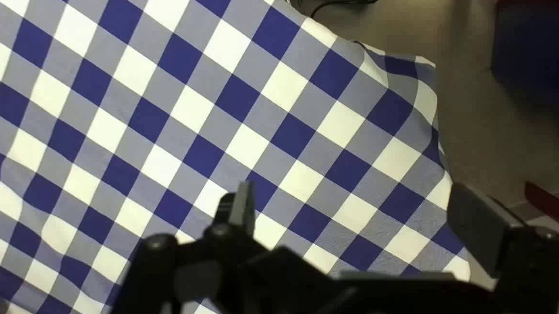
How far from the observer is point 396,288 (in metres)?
0.093

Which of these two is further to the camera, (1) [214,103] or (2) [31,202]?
(2) [31,202]

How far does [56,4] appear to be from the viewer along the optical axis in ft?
1.325

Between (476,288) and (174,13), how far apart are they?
0.397 metres

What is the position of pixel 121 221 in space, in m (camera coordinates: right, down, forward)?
(-0.212, 0.087, 0.477)

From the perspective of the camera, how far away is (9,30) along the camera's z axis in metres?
0.417

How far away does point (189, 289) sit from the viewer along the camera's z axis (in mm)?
112

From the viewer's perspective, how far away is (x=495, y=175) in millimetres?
1136

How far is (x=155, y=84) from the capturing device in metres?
0.419

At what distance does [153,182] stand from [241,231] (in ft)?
1.214

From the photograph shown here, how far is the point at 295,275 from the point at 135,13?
1.312 ft

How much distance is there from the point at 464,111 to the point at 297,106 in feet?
2.868

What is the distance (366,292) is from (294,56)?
0.342 meters

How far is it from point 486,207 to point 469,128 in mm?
1098

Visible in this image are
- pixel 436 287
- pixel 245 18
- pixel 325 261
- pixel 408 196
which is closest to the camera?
pixel 436 287

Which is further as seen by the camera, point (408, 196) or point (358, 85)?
point (408, 196)

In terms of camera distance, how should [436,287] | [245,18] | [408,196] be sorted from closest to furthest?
[436,287], [245,18], [408,196]

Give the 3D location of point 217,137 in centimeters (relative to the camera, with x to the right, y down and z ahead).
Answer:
(-7.5, -2.4, 43.0)

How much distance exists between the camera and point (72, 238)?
49.2 centimetres

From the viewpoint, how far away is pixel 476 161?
112.7 cm

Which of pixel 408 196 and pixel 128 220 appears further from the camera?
pixel 128 220

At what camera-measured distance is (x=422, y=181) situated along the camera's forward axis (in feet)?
1.390

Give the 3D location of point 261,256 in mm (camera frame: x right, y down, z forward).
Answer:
(-5, 27, 97)
